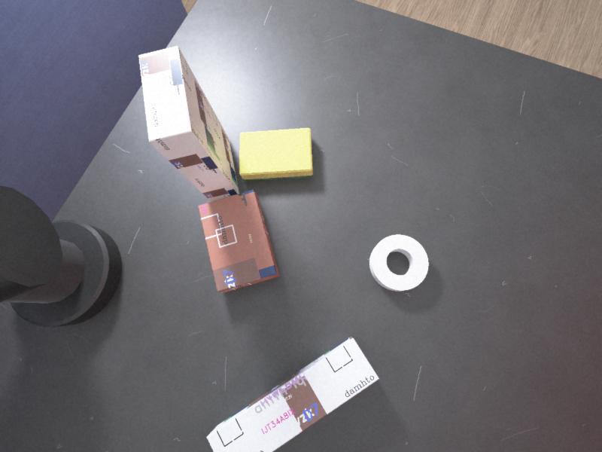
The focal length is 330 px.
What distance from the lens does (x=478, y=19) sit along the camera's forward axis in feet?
4.76

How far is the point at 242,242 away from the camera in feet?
1.33

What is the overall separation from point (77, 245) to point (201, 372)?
0.22 m

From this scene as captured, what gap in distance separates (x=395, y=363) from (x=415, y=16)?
1.59 meters

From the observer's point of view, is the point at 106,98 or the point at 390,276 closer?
the point at 390,276

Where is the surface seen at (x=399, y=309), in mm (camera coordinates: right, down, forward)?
(119, 101, 401)

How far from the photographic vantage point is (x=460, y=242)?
16.37 inches

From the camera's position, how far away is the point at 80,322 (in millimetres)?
418

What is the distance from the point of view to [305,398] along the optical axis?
1.148ft

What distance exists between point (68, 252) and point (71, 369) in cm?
14.8

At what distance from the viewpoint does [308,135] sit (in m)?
0.44

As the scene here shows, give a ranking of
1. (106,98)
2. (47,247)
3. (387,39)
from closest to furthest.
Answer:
1. (47,247)
2. (387,39)
3. (106,98)

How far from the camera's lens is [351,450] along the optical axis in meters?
0.37

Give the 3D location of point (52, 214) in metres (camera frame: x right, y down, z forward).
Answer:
(-0.482, -0.023, 0.646)

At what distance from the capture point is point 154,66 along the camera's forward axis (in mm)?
304

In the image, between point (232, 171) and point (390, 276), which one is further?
point (232, 171)

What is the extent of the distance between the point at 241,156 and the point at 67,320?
0.29m
